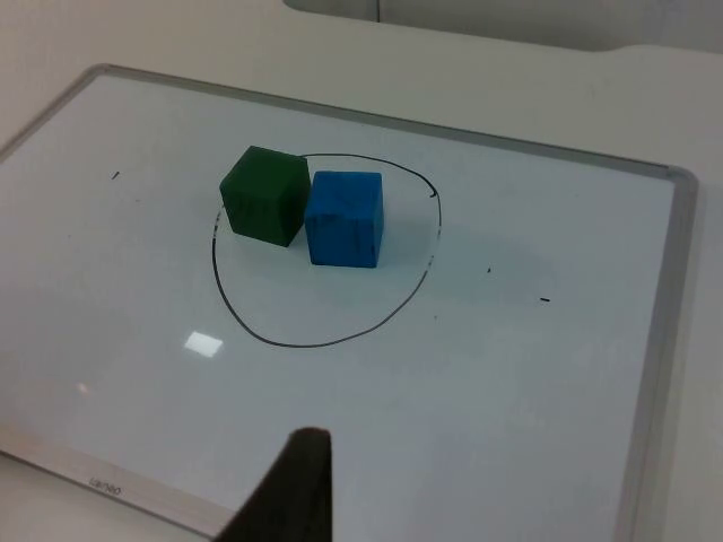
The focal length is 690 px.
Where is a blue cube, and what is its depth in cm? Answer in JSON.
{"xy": [345, 208], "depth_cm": 46.5}
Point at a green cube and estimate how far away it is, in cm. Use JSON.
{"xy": [264, 191], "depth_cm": 48.5}
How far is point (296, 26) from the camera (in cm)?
74.0
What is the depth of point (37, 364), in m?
0.462
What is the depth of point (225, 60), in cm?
70.3
